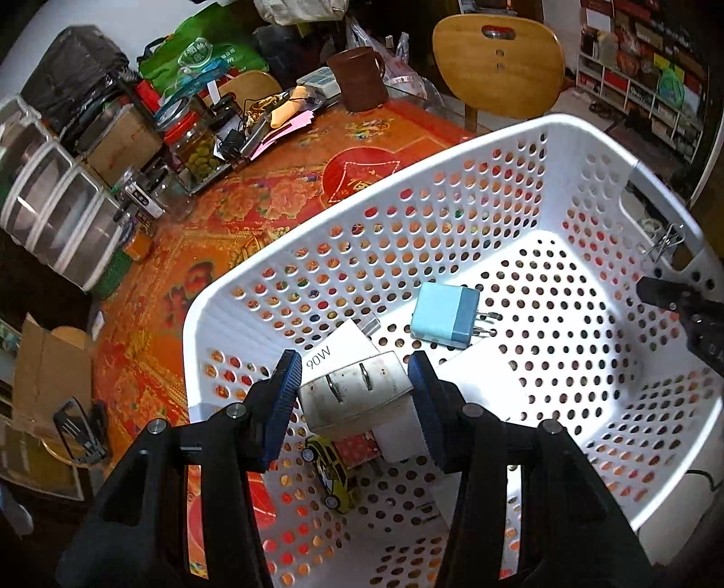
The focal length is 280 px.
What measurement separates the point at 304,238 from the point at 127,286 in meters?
0.57

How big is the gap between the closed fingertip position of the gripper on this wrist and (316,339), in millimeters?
106

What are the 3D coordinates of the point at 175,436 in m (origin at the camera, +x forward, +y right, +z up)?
(0.063, -0.055, -0.047)

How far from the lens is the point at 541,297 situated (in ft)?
0.65

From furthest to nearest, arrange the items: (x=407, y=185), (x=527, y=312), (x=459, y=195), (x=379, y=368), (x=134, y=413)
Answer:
(x=134, y=413) > (x=527, y=312) > (x=459, y=195) > (x=407, y=185) > (x=379, y=368)

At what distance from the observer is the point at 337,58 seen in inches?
15.00

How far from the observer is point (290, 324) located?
0.20 m

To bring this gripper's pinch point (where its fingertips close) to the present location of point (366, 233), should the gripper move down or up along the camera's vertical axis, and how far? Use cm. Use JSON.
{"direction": "up", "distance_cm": 6.6}

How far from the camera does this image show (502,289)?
0.21 metres

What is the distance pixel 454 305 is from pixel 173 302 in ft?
1.32

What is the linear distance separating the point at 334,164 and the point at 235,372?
0.33m

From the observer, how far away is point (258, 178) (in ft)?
1.46

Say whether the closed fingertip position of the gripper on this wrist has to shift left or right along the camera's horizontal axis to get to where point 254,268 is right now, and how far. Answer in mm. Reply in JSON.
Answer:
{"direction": "left", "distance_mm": 58}

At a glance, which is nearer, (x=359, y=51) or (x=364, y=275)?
(x=364, y=275)

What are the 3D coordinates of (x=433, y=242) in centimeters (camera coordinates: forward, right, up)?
(19.9, 5.8, 3.2)

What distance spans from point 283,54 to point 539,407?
48.06 inches

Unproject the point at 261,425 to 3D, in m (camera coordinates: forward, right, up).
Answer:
(0.071, -0.027, -0.041)

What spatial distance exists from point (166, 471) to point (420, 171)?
17.2 centimetres

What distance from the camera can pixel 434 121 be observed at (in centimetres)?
37.5

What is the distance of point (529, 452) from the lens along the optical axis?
0.06 m

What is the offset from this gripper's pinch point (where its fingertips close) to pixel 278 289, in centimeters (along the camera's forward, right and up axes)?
(4.4, -4.9, 3.2)

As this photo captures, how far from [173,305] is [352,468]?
0.36 metres

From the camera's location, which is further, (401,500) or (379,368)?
(401,500)

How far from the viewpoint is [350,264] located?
0.19 meters

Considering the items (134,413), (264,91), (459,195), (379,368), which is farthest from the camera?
(264,91)

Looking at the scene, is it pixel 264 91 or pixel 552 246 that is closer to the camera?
pixel 552 246

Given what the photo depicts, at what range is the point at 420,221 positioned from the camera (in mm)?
178
